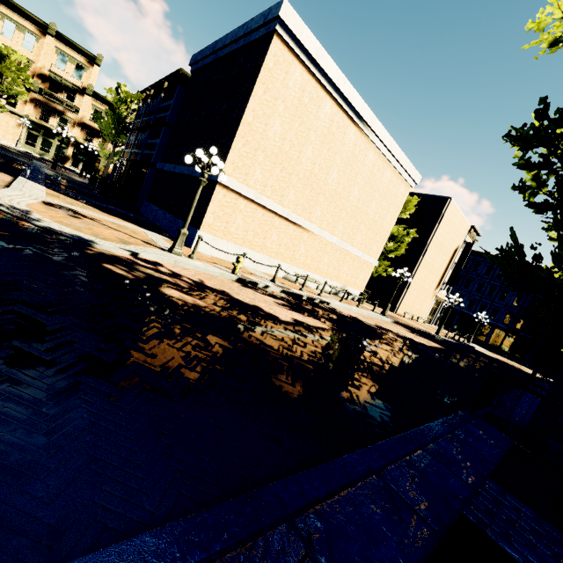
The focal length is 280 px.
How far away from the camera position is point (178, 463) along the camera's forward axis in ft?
6.92

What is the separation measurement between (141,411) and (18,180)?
12903 mm

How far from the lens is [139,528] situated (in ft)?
5.27

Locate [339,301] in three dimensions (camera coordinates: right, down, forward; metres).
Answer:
(3.37, 1.16, 16.47)

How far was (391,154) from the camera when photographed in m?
18.2

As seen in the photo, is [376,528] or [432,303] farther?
[432,303]

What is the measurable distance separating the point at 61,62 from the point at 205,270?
46.3m

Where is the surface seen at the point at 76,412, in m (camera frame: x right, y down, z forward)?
(-1.58, 1.01, 2.17)

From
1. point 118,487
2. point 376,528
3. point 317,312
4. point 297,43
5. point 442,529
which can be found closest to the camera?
point 118,487

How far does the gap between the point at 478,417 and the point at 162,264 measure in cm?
831

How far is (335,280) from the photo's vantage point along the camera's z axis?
63.9ft

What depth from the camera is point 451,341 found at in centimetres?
2228

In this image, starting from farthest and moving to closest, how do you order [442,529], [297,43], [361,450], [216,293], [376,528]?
[297,43]
[216,293]
[361,450]
[442,529]
[376,528]

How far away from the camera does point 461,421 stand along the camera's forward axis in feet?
16.8

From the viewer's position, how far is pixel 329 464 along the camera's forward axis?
8.37 ft

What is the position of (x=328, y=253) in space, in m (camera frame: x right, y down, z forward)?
(3.02, -1.78, 18.05)

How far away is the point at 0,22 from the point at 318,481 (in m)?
53.8

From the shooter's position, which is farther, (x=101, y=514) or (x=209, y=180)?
(x=209, y=180)

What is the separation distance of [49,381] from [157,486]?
1315 mm

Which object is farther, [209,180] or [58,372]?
[209,180]

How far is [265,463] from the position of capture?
2461mm

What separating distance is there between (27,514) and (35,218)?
7.70 m

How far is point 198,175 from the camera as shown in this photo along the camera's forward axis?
13445 millimetres
